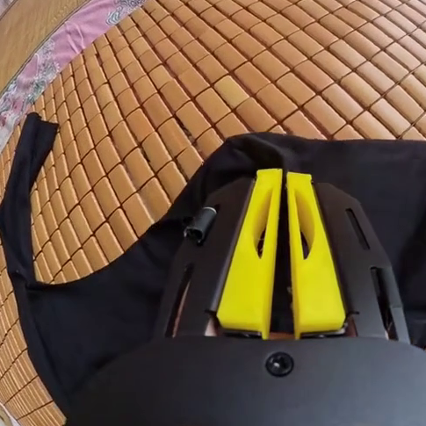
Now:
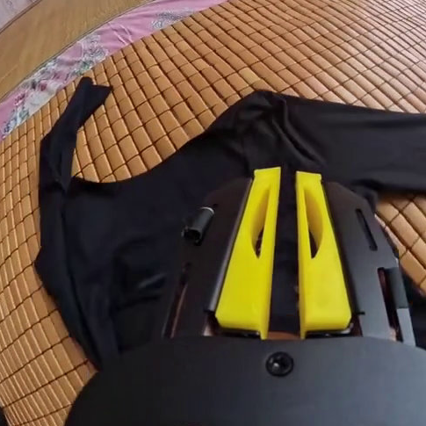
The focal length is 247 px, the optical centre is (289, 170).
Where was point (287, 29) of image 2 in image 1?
[290, 0]
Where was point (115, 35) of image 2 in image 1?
[70, 38]
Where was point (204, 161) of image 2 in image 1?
[171, 259]
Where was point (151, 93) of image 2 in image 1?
[99, 134]
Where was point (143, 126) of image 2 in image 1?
[93, 189]
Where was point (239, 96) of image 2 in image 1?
[217, 132]
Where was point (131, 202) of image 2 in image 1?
[96, 306]
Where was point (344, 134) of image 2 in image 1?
[393, 205]
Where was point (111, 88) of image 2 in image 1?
[59, 125]
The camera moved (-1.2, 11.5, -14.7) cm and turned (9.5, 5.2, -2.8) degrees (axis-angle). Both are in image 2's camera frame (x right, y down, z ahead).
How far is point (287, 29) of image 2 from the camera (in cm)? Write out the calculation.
In image 1: (290, 0)
Lens distortion: too large to triangulate
Depth ≈ 46.5 cm
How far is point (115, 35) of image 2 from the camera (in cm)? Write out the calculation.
In image 1: (70, 38)
Lens distortion: too large to triangulate
Depth ≈ 46.5 cm
